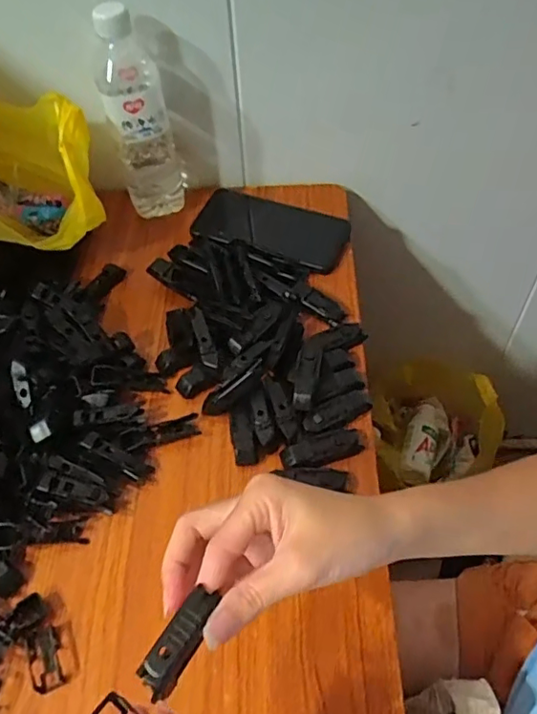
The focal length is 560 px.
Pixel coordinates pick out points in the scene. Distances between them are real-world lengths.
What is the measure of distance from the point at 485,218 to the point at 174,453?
0.51 metres

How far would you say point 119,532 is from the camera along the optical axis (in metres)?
0.44

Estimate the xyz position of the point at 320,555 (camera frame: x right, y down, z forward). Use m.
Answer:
(0.025, 0.095, 0.273)

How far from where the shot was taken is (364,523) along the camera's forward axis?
0.29 metres

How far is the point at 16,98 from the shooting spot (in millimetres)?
587

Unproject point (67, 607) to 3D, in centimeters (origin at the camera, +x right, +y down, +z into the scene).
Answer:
(-14.5, 18.1, 40.9)

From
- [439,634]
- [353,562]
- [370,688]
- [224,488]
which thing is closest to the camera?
[353,562]

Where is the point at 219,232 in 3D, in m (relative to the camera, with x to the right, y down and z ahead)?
(-0.054, -0.137, 0.616)

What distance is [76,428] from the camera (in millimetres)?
464

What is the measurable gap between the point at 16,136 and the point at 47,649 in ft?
1.52

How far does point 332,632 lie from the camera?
15.41 inches

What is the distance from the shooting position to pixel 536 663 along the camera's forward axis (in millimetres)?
461

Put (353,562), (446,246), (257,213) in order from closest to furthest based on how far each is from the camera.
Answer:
(353,562), (257,213), (446,246)

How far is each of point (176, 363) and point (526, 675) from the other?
390mm

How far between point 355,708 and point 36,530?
0.846 feet

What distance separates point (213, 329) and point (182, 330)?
2.9cm

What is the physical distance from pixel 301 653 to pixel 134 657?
0.11 m

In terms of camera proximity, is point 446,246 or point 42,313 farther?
point 446,246

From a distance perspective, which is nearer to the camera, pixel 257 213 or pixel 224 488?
pixel 224 488

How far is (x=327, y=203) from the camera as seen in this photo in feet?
2.24

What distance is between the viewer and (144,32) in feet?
1.83

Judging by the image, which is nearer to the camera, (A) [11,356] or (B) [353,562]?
(B) [353,562]

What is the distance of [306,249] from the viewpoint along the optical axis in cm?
65.1
